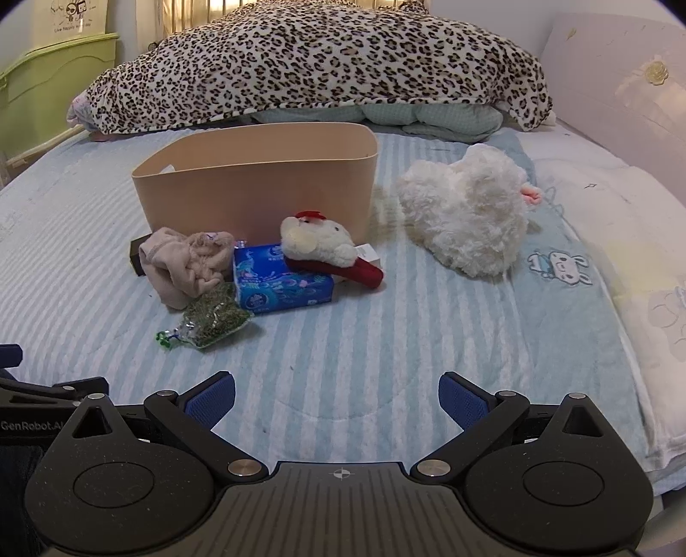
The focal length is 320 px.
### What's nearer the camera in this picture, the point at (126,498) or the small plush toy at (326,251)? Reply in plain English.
Pretty sure it's the point at (126,498).

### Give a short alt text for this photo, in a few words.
Robot gripper facing items on a bed

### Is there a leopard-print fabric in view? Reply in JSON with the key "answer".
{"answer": "yes"}

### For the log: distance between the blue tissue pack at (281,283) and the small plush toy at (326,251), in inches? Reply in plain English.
Approximately 2.0 inches.

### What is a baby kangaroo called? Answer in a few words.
A joey

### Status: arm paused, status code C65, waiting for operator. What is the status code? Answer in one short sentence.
The status code is C65.

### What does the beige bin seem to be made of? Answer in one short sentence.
The beige bin seems to be made of plastic.

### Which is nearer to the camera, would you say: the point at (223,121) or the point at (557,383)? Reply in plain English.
The point at (557,383) is closest.

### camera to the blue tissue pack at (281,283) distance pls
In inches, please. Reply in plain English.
11.3 inches or so.

